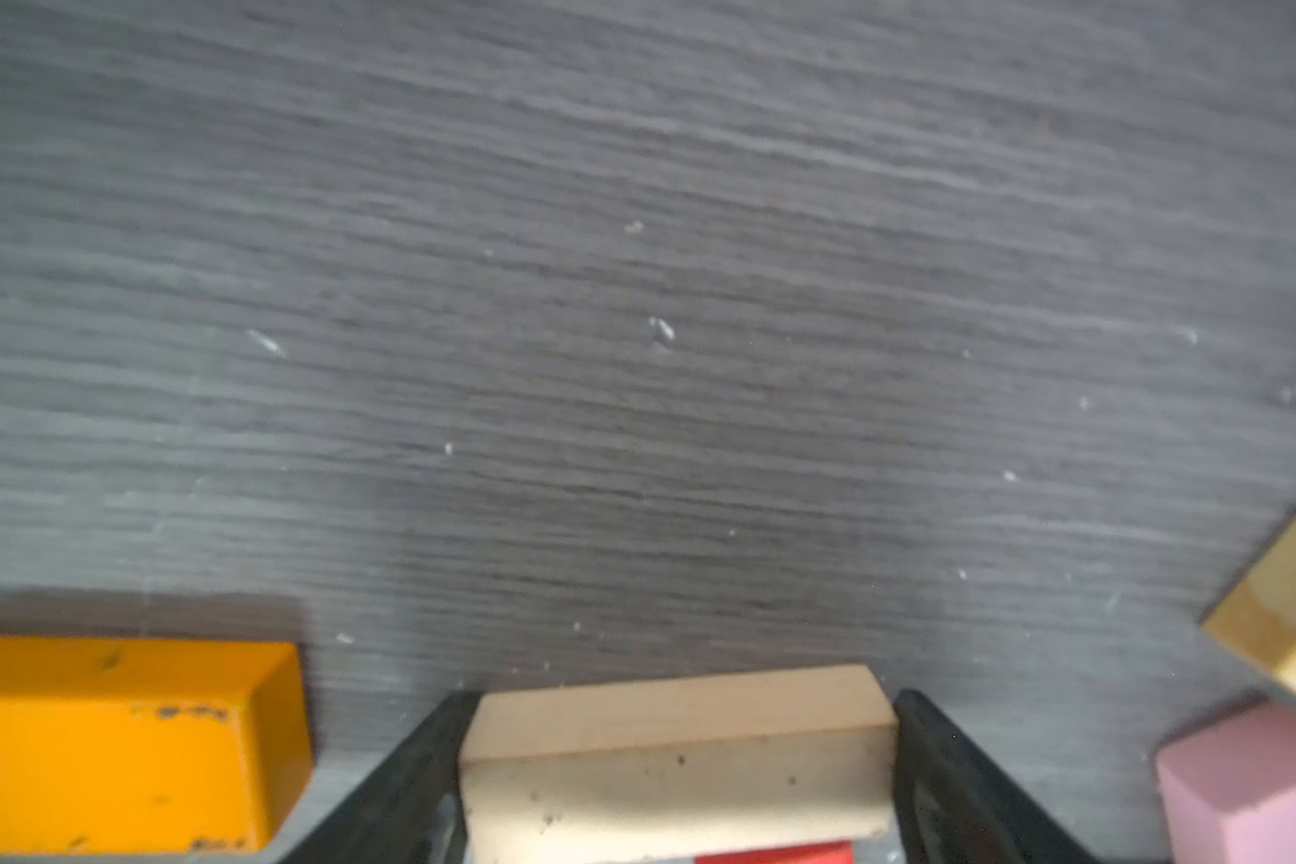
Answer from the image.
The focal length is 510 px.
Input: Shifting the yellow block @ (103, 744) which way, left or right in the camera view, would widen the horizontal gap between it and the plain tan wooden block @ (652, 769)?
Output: Left.
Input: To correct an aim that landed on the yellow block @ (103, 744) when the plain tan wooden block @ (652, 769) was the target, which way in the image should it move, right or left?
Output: Right.
